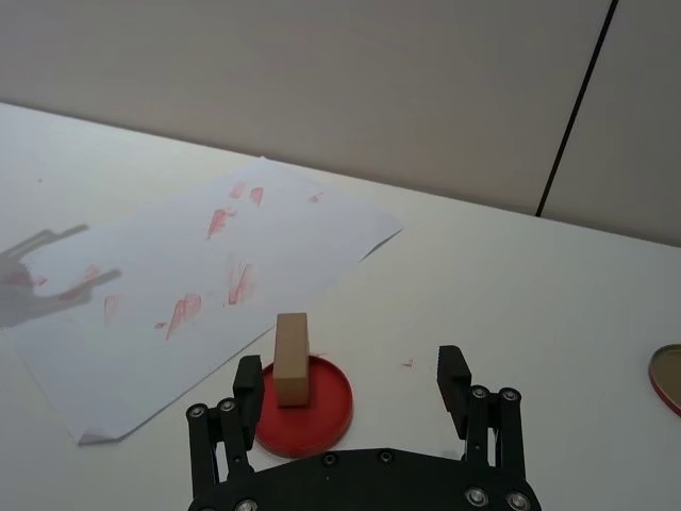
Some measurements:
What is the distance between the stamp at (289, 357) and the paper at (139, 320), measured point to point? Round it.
Somewhere around 0.14 metres.
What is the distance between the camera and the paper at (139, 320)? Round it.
Depth: 0.31 metres.
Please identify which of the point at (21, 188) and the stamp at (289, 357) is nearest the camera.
It's the stamp at (289, 357).
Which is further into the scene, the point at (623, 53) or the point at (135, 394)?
The point at (623, 53) is deeper.
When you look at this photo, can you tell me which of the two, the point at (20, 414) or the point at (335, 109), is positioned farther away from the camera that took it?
The point at (335, 109) is further away.
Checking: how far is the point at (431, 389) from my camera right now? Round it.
0.27 metres.
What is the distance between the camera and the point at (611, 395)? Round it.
It's roughly 0.27 metres from the lens.
